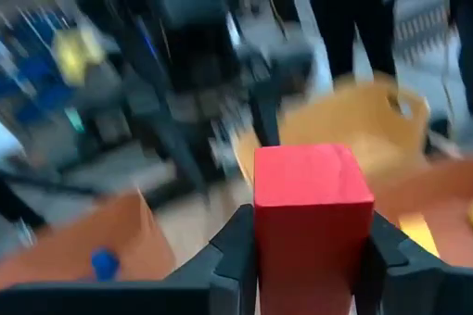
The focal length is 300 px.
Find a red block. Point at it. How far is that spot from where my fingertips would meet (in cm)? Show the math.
Where the fingertips would meet: at (287, 220), depth ≈ 10.9 cm
Red block: at (313, 199), depth ≈ 7.7 cm
Forward = object depth − fingertip depth = 7.7 − 10.9 = -3.2 cm
Right of the fingertips ≈ 0.4 cm
Down from the fingertips ≈ -1.1 cm
Distance = √(forward² + right² + down²) = √((-3.2)² + 0.4² + (-1.1)²) = 3.4 cm
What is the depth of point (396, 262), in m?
0.07
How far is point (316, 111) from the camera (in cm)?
54.1
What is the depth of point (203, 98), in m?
0.23
